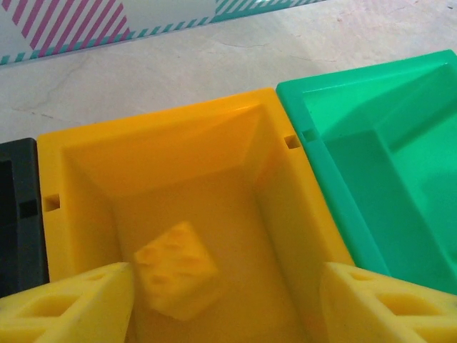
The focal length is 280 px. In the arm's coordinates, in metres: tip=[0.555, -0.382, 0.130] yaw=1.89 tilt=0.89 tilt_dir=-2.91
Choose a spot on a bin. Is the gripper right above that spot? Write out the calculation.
Bin: pixel (165, 128)
Spot straight below the gripper: (209, 289)
Error right in the picture ≈ -0.027 m
Error up in the picture ≈ 0.071 m
Picture right, in the arm's axes = (cos(yaw), sin(yaw)) = (cos(1.89), sin(1.89)) = (-0.314, 0.949)
Picture up, in the arm's axes = (-sin(yaw), cos(yaw)) = (-0.949, -0.314)
Move = error right × picture right + error up × picture up = -0.027 × (-0.314, 0.949) + 0.071 × (-0.949, -0.314) = (-0.059, -0.048) m
Goal = tip + move = (0.555, -0.382) + (-0.059, -0.048) = (0.496, -0.430) m
Distance to move = √((-0.059)² + (-0.048)²) = 0.076 m
Lined up (within 0.02 m)? 0.076 ≥ 0.02, so no
